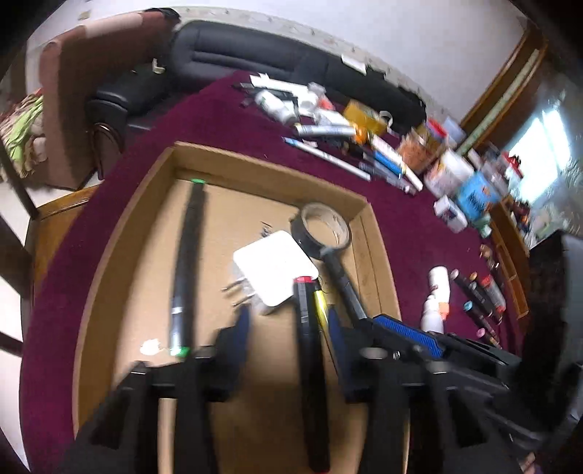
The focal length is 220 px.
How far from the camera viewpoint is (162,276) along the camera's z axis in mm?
141

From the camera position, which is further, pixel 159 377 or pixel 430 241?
pixel 430 241

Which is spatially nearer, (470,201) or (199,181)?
(199,181)

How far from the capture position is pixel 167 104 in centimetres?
83.4

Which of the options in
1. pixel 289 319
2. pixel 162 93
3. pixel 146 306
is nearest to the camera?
pixel 146 306

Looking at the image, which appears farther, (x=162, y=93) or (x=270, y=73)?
(x=270, y=73)

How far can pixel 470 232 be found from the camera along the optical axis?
44.0cm

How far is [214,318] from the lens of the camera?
14.1 centimetres

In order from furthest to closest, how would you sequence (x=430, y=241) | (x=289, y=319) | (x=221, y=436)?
(x=430, y=241) > (x=289, y=319) > (x=221, y=436)

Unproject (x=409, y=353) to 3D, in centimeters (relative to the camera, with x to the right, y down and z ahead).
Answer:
(6.5, 5.5, 9.8)

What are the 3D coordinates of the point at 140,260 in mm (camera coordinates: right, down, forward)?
(-109, 7, 139)

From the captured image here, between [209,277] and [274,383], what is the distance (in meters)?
0.087

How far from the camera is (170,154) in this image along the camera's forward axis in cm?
16.0

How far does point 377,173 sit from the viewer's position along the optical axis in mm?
346

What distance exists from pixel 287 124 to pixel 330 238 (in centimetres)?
21.1

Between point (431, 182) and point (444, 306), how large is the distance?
1.115ft

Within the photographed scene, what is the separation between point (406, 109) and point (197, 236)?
1.637m

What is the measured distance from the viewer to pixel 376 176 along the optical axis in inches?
13.55

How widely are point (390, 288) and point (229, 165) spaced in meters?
0.177

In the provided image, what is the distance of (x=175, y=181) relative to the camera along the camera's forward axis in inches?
7.33

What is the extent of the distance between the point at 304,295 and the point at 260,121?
27.7 cm

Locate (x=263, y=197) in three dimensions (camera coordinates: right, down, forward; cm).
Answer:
(-2.4, -5.3, 21.6)

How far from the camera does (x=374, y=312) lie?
0.590ft
